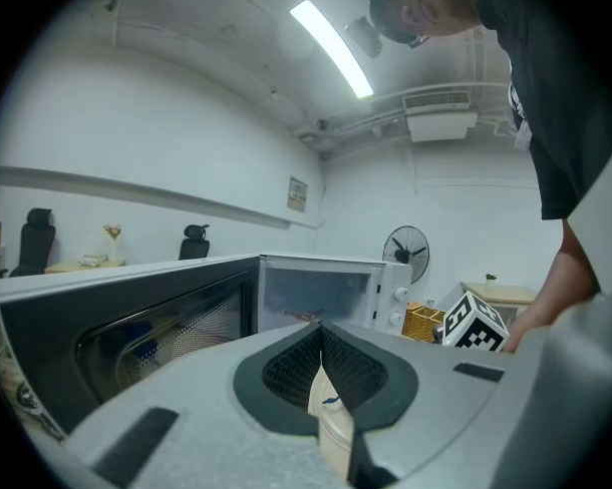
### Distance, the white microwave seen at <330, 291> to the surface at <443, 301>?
Roughly 6.8 ft.

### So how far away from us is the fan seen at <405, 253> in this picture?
Roughly 5.4 ft.

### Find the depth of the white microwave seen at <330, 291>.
Roughly 2.0 ft.

